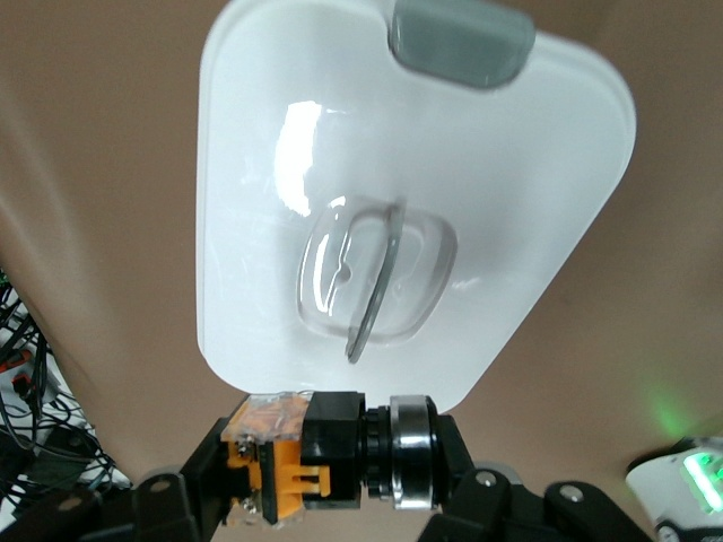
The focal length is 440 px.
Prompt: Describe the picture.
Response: A black and orange robot gripper is in front of a glossy white lid-like object with a clear handle on a brown surface, with tangled cables at the left and a glowing green light at the right.

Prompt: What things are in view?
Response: A white container or lid with a clear handle and a grey tab, a black and orange gripper, a tangle of cables, and a white device with a green light on a brown surface.

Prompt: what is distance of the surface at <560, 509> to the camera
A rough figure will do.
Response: ~98 mm

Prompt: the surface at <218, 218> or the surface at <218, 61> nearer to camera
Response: The surface at <218, 61>

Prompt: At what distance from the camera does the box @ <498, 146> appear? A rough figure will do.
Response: ~231 mm

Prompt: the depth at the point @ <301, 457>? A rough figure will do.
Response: ~128 mm

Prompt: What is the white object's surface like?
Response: Smooth and glossy, with bright reflections

